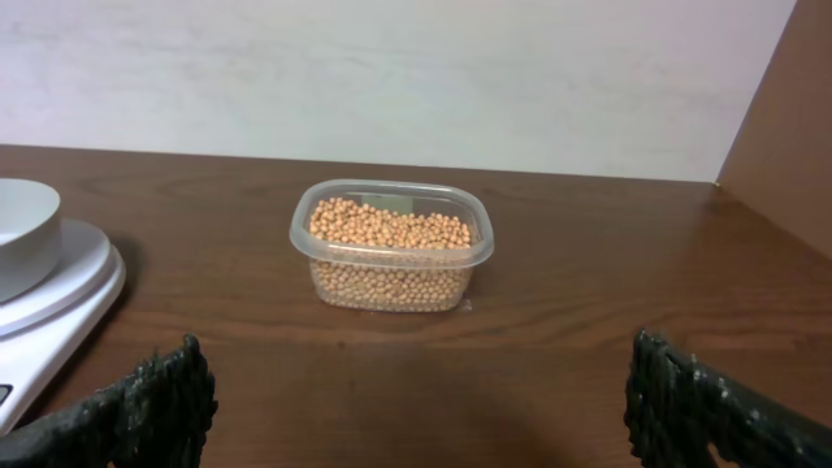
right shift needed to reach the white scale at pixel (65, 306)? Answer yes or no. no
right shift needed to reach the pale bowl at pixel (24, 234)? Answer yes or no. no
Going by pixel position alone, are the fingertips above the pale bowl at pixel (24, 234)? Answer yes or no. no
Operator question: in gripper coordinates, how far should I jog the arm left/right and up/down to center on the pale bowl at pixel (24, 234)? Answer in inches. 9.5 in left and 1.5 in down
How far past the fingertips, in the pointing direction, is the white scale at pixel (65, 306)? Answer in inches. 6.3 in
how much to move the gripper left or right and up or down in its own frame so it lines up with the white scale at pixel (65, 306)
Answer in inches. 9.2 in left and 3.6 in down
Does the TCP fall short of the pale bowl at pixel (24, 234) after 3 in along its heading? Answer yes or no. yes
